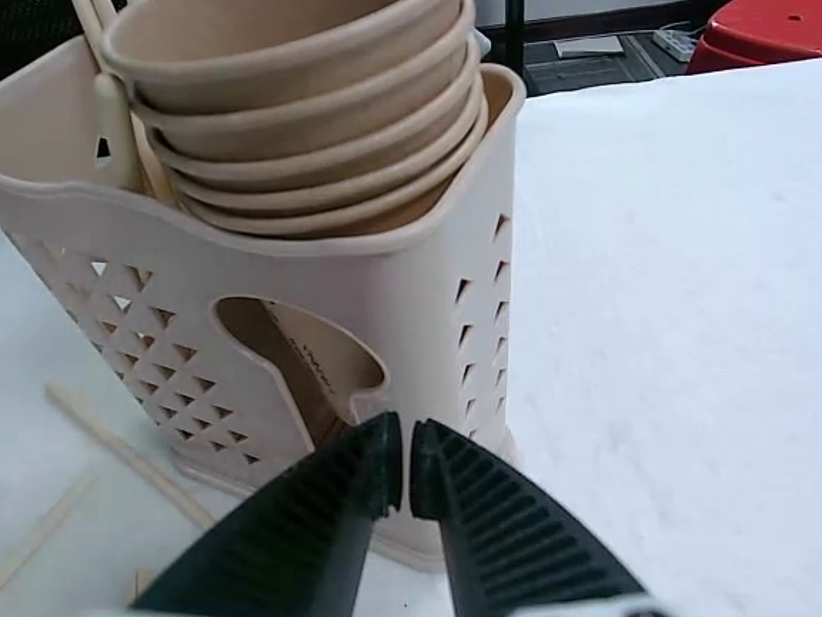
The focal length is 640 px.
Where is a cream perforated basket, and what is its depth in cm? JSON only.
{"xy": [166, 289], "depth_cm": 16.7}
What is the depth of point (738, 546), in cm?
23.6
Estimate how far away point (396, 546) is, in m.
0.243
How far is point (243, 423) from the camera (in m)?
0.219
